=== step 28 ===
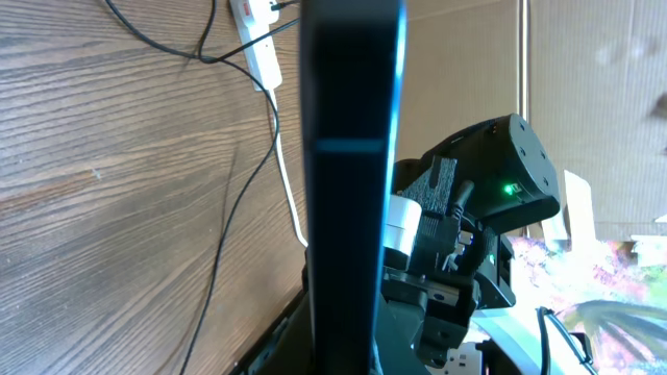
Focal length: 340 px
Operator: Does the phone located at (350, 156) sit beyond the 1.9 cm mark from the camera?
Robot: Yes
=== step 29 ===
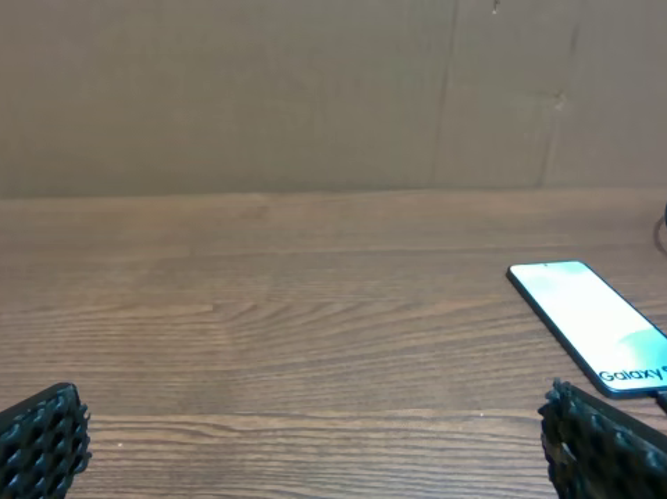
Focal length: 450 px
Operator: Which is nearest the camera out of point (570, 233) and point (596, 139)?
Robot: point (570, 233)
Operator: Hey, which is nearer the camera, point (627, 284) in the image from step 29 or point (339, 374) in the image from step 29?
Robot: point (339, 374) in the image from step 29
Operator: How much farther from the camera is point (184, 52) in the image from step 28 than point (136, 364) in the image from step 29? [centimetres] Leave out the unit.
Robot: 13.0
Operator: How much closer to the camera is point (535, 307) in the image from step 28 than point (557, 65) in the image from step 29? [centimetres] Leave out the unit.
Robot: 24.3
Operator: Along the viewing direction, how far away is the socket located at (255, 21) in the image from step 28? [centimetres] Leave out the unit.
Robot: 52.6
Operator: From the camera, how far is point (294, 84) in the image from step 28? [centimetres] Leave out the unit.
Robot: 70.6
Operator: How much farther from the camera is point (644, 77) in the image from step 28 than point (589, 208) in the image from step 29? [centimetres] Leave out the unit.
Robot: 15.1
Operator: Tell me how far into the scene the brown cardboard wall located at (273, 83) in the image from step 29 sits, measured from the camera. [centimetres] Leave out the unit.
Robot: 55.0
